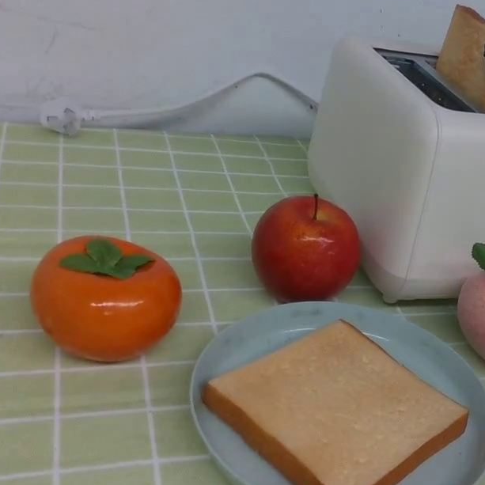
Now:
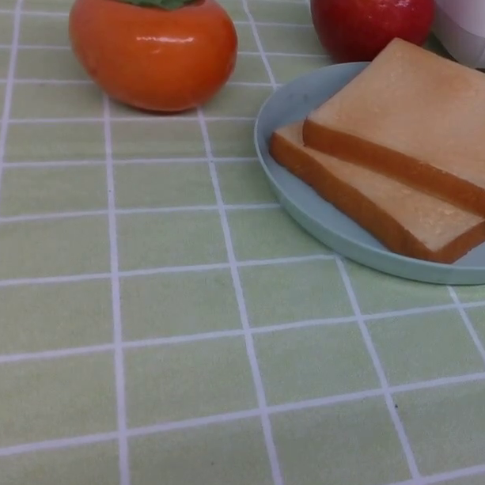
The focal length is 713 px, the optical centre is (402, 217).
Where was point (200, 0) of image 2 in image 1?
[151, 263]
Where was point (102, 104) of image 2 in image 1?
[54, 353]
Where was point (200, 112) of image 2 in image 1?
[143, 359]
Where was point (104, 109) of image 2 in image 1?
[55, 359]
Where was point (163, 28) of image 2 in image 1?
[115, 295]
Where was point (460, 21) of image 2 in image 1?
[382, 263]
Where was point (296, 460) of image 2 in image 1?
out of view
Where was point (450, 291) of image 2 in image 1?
out of view
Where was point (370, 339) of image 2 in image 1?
out of view
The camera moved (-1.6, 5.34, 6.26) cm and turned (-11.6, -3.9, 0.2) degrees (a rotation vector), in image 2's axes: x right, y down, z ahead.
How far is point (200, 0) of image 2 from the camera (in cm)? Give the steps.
Match in image 1: (151, 263)
Lens distortion: small
Corrected for the turn = (151, 263) rotated by (11.6, 3.9, -0.2) degrees = (203, 119)
Parallax in y = 119 − 0 = 119 px
Pixels from centre = 119 − 217 = -98 px
Depth = (focal length × move down − pixels from centre × move ahead) / parallax = (713 × 5.34 − (-98) × 6.26) / 119 = (3807.42 − (-613.48)) / 119 = 4420.9 / 119 = 37.2 cm
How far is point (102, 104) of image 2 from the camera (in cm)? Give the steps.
Match in image 1: (54, 353)
Lens distortion: small
Corrected for the turn = (54, 353) rotated by (11.6, 3.9, -0.2) degrees = (118, 206)
Parallax in y = 206 − 104 = 102 px
Pixels from centre = 206 − 217 = -11 px
Depth = (focal length × move down − pixels from centre × move ahead) / parallax = (713 × 5.34 − (-11) × 6.26) / 102 = (3807.42 − (-68.86)) / 102 = 3876.28 / 102 = 38.0 cm
